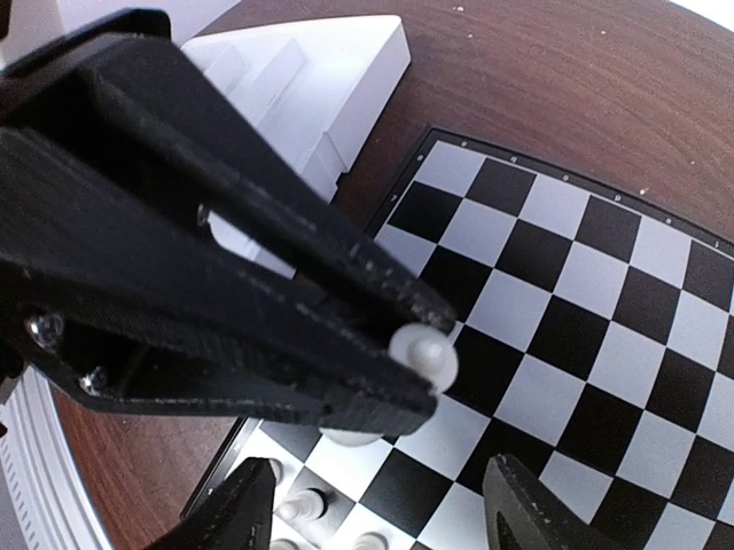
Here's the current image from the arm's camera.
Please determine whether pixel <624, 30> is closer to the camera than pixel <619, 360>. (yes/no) no
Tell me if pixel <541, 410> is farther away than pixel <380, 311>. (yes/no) yes
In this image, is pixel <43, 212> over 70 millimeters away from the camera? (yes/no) no
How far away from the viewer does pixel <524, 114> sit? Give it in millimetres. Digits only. 239
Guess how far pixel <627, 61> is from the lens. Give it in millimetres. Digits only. 237
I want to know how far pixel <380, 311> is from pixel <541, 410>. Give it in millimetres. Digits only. 125
